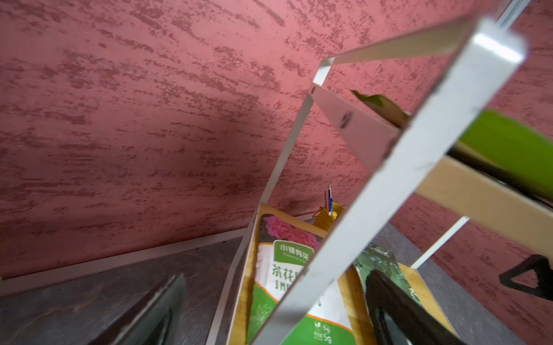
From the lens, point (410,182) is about 0.050 meters away.
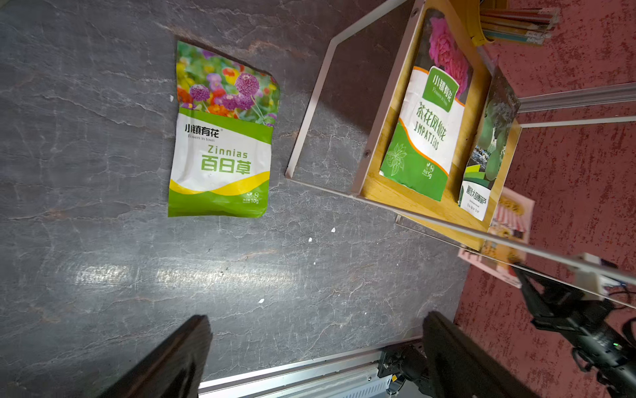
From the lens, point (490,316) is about 0.711 meters away.
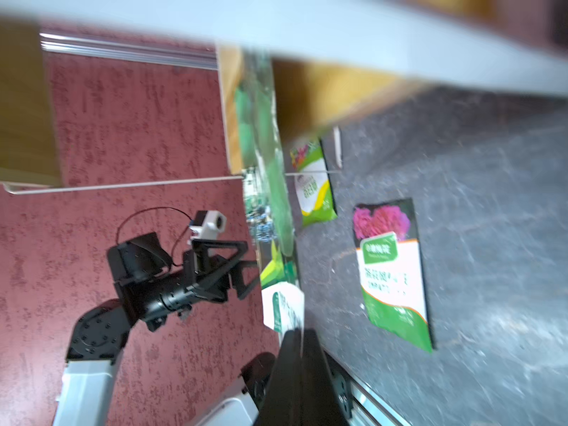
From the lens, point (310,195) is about 0.441 meters away.
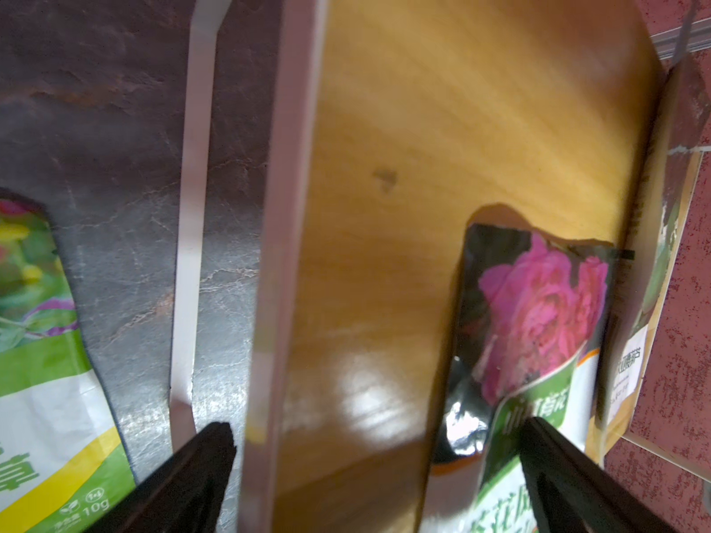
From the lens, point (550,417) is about 0.093 meters away.
